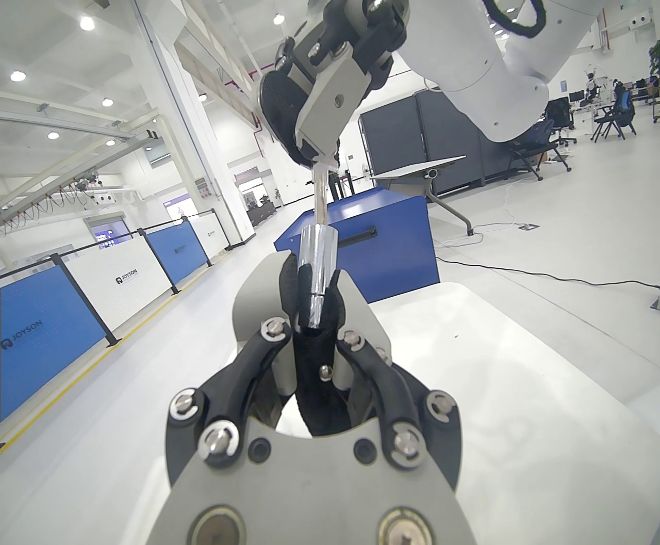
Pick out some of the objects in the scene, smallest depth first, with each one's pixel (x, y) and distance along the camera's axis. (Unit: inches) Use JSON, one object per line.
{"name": "blue cabinet", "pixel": [386, 245], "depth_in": 25.4}
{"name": "white folding table", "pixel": [414, 179], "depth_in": 91.7}
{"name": "white barrier panel", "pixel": [120, 279], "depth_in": 129.7}
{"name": "black office chair", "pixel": [534, 142], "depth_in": 133.1}
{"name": "dark gray partition", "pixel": [447, 132], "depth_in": 137.2}
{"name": "dark gray partition", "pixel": [392, 132], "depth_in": 139.1}
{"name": "dark gray partition", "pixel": [495, 156], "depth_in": 141.9}
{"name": "black office chair", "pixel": [558, 110], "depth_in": 157.9}
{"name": "blue barrier panel", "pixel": [178, 247], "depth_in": 178.8}
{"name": "white barrier panel", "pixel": [207, 228], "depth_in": 223.1}

